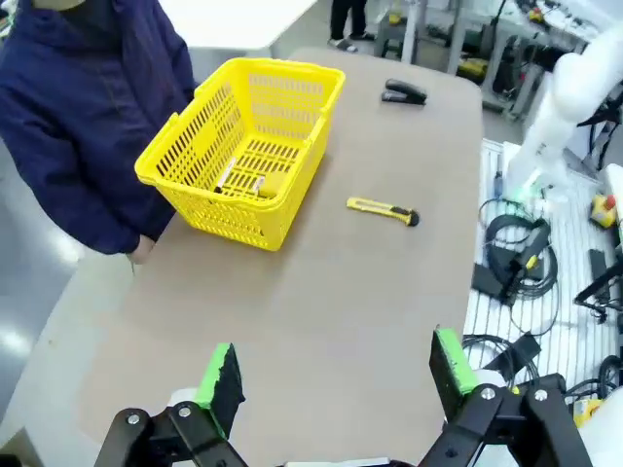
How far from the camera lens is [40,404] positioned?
124.4cm

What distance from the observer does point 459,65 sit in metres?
2.13

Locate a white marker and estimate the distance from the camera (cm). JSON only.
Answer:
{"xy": [227, 172], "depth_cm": 73.3}

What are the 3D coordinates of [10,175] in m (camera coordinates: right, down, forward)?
(-2.478, -0.503, 2.127)

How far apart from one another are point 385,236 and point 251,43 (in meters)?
0.88

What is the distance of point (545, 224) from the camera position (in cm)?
76.1

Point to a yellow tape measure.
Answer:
(270, 185)

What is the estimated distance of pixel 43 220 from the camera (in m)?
1.86

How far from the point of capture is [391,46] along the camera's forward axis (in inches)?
104.66

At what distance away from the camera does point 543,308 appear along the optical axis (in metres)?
0.69

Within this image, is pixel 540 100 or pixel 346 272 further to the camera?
pixel 540 100

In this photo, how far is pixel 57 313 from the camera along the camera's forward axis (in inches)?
59.57

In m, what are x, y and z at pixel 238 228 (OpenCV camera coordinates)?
(-0.118, -0.014, 0.574)

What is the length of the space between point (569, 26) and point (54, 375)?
3.54 meters

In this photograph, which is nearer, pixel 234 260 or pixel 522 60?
pixel 234 260

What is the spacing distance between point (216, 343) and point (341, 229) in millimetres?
306

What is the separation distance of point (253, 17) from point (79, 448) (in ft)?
6.68

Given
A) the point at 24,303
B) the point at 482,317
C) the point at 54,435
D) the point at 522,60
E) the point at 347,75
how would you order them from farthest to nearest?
the point at 522,60, the point at 24,303, the point at 54,435, the point at 347,75, the point at 482,317

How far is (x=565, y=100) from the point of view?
1.915 ft
